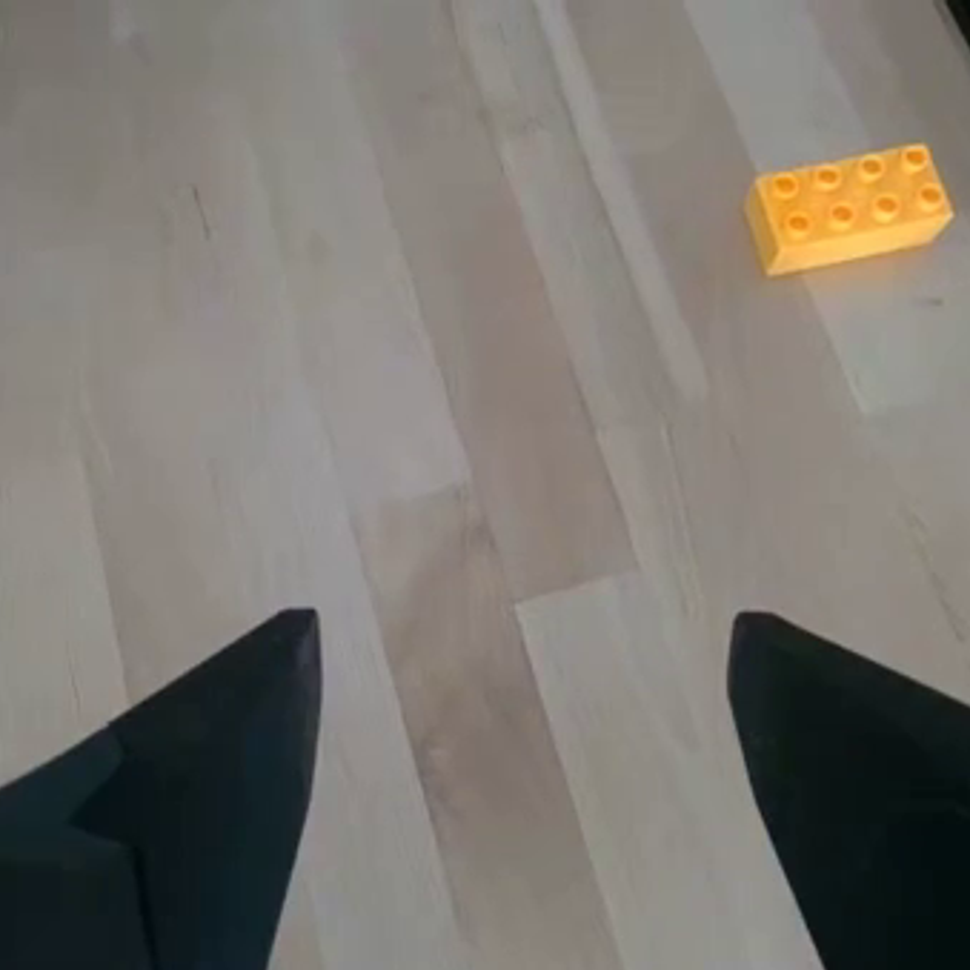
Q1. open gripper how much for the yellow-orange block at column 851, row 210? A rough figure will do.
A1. 3 cm.

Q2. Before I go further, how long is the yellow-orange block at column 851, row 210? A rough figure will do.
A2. 7 cm.

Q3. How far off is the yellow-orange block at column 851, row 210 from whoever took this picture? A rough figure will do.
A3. 33 cm.

